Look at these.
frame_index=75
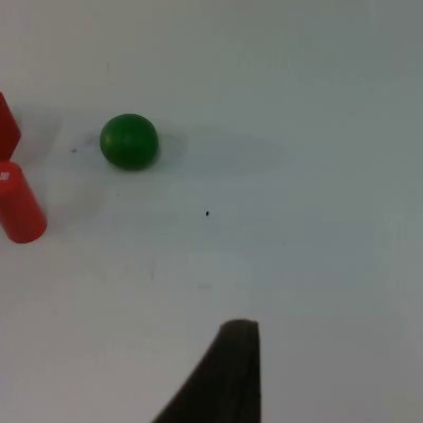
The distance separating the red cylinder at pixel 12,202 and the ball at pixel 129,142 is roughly 9.7 centimeters.
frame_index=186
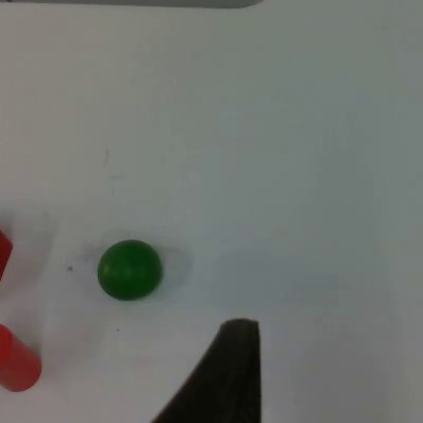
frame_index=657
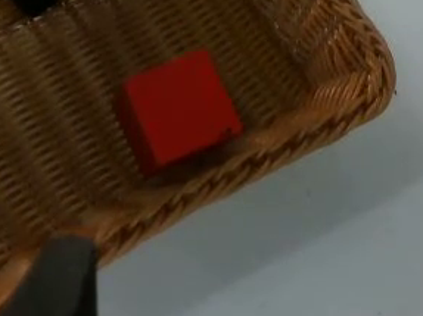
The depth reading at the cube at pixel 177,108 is 46.9 centimeters.
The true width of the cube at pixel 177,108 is 5.9 centimeters.
